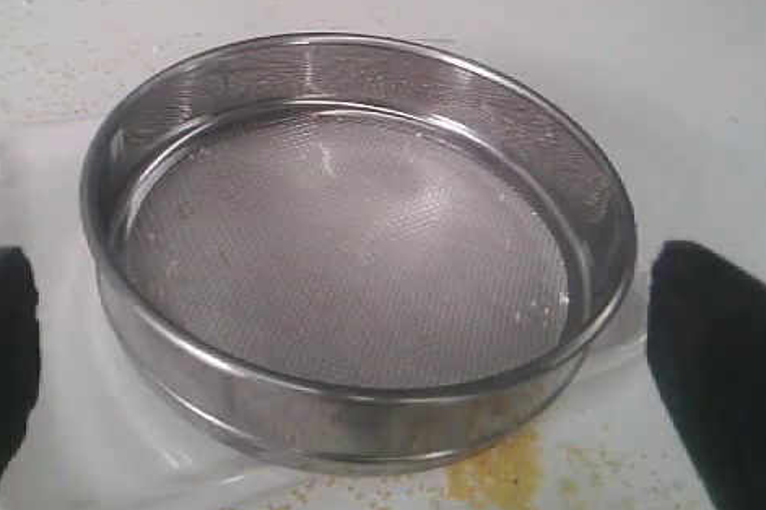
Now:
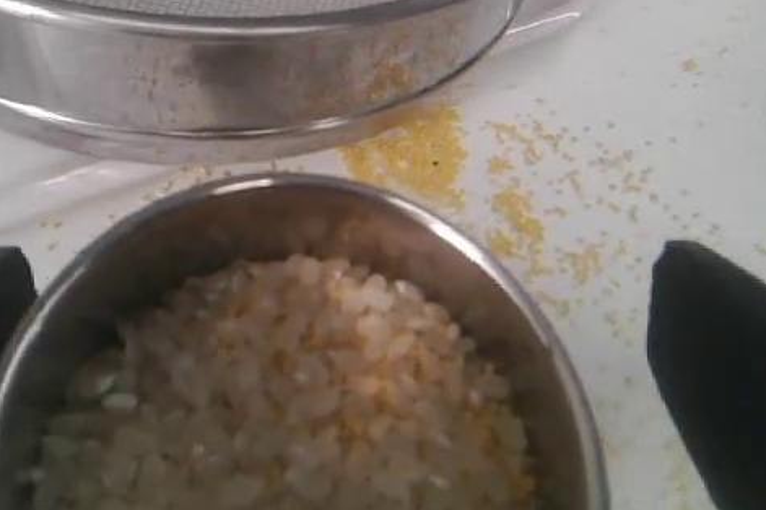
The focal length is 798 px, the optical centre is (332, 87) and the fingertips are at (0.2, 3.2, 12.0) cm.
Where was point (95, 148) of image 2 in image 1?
[264, 458]
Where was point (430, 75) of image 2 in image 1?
[511, 417]
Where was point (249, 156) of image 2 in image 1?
[375, 473]
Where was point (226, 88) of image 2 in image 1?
[364, 431]
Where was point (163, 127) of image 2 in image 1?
[313, 450]
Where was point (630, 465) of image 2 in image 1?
out of view
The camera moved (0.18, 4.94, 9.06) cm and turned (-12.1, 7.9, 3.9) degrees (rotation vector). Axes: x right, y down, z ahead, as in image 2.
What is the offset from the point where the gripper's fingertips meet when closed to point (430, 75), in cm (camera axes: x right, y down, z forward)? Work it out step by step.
In image 1: (511, 417)
Lens distortion: small
With the camera's turn undone = (511, 417) rotated by (12.1, -7.9, -3.9) degrees = (406, 220)
Disparity in y = 220 - 75 = 145 px
Pixels from centre = 220 - 87 = 133 px
Depth = (focal length * move down - pixels from centre * move ahead) / disparity = (798 * 4.94 - 133 * 9.06) / 145 = (3942.12 - 1204.98) / 145 = 2737.14 / 145 = 18.9 cm
Right of the camera = (x - centre x) * depth / focal length = (430 - 332) * 18.9 / 798 = 2.3 cm
Down from the camera = (y - centre y) * depth / focal length = (75 - 87) * 18.9 / 798 = -0.3 cm
From the fingertips = (right, down, depth) - fingertips = (2.3, -0.3, 18.9) - (0.2, 3.2, 12.0) = (2.1, -3.5, 6.9) cm
Is that point where the fingertips would close? no
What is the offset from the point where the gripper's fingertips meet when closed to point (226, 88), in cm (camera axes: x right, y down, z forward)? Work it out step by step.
In image 1: (364, 431)
Lens distortion: small
With the camera's turn undone = (364, 431) rotated by (12.1, -7.9, -3.9) degrees = (271, 247)
Disparity in y = 247 - 88 = 159 px
Pixels from centre = 247 - 87 = 160 px
Depth = (focal length * move down - pixels from centre * move ahead) / disparity = (798 * 4.94 - 160 * 9.06) / 159 = (3942.12 - 1449.6) / 159 = 2492.52 / 159 = 15.7 cm
Right of the camera = (x - centre x) * depth / focal length = (226 - 332) * 15.7 / 798 = -2.1 cm
Down from the camera = (y - centre y) * depth / focal length = (88 - 87) * 15.7 / 798 = 0.0 cm
From the fingertips = (right, down, depth) - fingertips = (-2.1, 0.0, 15.7) - (0.2, 3.2, 12.0) = (-2.3, -3.2, 3.7) cm
Is that point where the fingertips would close? no
